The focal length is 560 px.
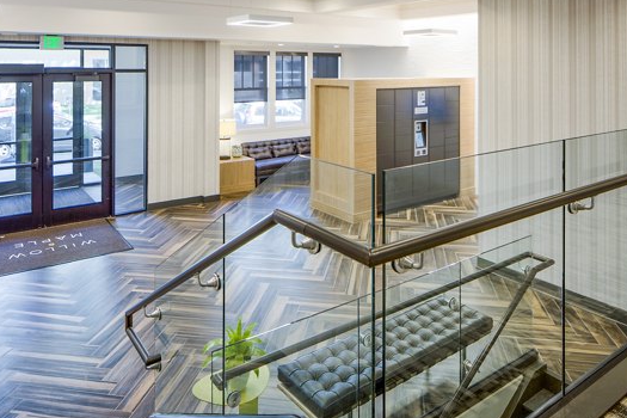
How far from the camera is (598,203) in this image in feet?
7.99

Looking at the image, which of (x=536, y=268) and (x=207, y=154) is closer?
(x=536, y=268)

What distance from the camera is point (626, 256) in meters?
2.97

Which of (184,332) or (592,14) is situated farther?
(592,14)

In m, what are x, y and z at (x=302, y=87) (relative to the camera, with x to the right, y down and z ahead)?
(-0.25, -2.81, 12.97)

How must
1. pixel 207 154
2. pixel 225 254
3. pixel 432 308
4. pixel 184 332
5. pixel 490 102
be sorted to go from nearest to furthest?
pixel 432 308 < pixel 225 254 < pixel 184 332 < pixel 490 102 < pixel 207 154

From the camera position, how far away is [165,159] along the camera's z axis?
9794 mm

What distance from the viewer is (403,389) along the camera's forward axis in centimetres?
169

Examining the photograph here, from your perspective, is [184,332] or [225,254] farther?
[184,332]

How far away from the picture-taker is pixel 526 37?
5.25 meters

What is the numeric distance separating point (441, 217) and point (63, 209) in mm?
8345

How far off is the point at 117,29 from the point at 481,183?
738 centimetres

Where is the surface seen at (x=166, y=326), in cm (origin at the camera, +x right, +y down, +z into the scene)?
(-97, 78, 371)

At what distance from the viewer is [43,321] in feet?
17.3

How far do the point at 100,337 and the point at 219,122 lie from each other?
5940mm

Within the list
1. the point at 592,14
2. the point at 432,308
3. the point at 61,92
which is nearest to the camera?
the point at 432,308

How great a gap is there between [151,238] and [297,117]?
19.1 feet

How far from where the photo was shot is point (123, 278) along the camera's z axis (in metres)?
6.48

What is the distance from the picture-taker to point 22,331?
5.07 m

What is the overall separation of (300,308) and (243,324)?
50cm

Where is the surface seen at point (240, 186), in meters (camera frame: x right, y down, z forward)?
(-1.44, -0.44, 11.06)

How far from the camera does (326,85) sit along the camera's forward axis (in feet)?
29.7

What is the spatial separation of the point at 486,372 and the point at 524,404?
175mm
